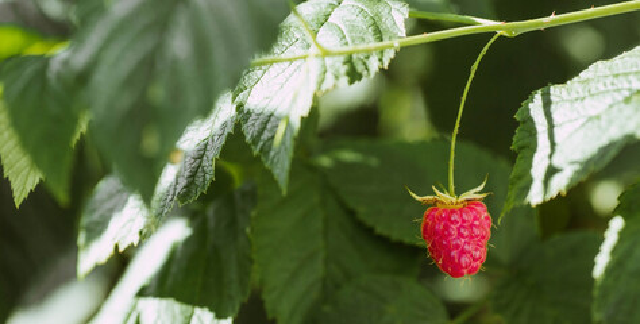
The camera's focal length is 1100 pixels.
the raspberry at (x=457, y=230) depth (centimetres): 27.0
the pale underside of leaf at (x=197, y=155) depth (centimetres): 25.7
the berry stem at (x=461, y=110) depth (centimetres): 25.5
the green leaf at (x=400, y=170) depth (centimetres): 35.2
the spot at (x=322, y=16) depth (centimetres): 25.8
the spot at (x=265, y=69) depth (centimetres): 25.5
